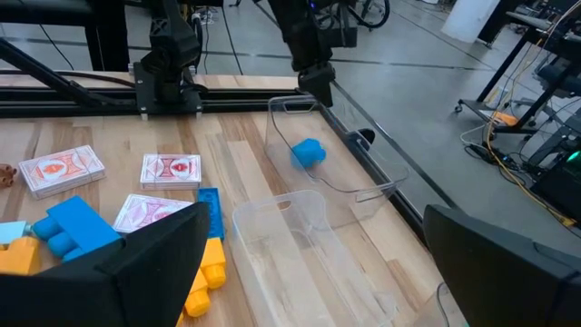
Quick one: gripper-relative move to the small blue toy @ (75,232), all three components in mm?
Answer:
272 mm left, 147 mm down, 210 mm forward
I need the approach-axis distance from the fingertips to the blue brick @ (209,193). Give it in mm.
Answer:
around 330 mm
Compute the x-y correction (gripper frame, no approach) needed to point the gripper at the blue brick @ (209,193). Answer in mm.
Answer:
140 mm left, 154 mm down
